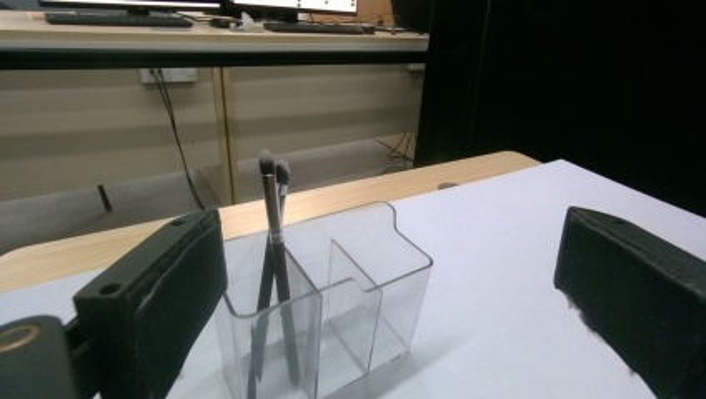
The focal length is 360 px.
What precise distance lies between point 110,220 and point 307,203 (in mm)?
1371

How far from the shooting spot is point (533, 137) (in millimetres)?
1337

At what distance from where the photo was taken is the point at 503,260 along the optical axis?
14.91 inches

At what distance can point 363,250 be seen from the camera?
0.265m

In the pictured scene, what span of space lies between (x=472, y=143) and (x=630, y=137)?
625mm

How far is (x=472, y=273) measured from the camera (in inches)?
14.04

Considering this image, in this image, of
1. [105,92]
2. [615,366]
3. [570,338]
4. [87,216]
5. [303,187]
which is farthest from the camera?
[303,187]

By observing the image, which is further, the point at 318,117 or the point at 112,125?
the point at 318,117

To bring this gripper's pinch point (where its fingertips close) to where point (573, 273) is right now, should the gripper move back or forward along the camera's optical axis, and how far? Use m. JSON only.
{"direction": "back", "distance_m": 0.026}

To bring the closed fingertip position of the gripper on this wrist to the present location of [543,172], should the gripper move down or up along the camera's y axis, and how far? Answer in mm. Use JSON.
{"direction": "up", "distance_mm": 53}

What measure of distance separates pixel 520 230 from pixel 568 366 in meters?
0.189

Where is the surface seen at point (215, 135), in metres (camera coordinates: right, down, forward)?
(-0.535, -0.249, 1.397)

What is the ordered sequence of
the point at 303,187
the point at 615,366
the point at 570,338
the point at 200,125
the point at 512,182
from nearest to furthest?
the point at 615,366
the point at 570,338
the point at 512,182
the point at 200,125
the point at 303,187

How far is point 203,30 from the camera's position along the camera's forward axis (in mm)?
1264

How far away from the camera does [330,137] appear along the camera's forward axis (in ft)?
5.664

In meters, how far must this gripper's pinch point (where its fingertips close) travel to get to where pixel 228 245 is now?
0.123

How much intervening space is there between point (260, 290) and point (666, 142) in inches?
47.52

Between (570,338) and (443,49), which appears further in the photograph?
(443,49)

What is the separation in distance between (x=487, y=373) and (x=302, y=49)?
3.324 feet

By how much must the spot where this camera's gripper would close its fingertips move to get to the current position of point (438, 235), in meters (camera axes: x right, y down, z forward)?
(0.087, 0.033, 0.296)

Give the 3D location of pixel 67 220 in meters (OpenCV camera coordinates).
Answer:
(-1.164, 0.084, 1.456)

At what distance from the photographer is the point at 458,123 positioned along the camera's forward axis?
1.531 metres

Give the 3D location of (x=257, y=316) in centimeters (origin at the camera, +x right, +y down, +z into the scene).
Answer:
(-4.3, 5.3, 16.2)

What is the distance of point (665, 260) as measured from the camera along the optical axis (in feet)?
0.221

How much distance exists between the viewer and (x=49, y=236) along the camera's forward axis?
1.365m

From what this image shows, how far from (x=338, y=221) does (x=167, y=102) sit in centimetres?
122.2

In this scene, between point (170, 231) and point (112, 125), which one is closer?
point (170, 231)
